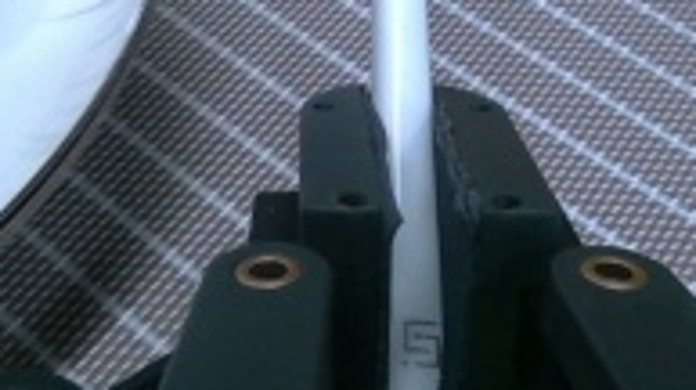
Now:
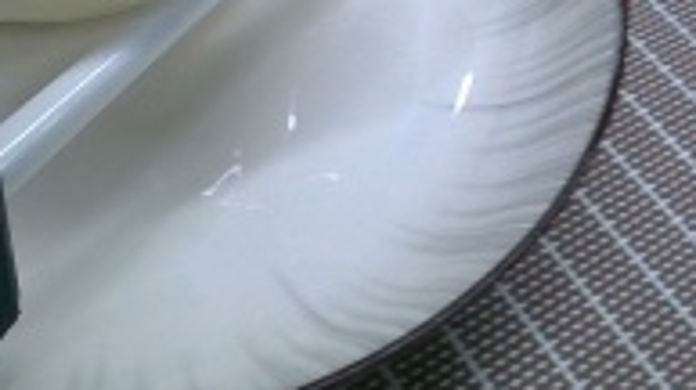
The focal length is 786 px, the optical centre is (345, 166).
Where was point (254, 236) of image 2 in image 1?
out of view
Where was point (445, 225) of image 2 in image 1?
[56, 125]
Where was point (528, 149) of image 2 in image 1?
[114, 32]
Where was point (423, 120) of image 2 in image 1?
[47, 36]
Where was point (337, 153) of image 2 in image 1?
out of view
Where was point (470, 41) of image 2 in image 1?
out of view
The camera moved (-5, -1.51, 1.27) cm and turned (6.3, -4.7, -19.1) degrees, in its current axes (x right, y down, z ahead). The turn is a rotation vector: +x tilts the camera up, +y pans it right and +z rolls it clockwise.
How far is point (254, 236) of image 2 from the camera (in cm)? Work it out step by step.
In image 1: out of view, so can't triangulate
Depth by eye ≈ 12.6 cm
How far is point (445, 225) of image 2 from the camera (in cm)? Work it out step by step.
In image 1: (56, 125)
Lens distortion: small
Without the rotation = (56, 125) rotated by (-6.3, 4.7, 19.1) degrees = (142, 131)
Shift in x = 142 − 445 = -303 px
Pixels from centre = 142 − 345 = -203 px
Depth = (focal length × move right − pixels from centre × move ahead) / shift = (786 × (-5) − (-203) × 1.27) / (-303) = (-3930 − (-257.81)) / (-303) = -3672.19 / (-303) = 12.1 cm
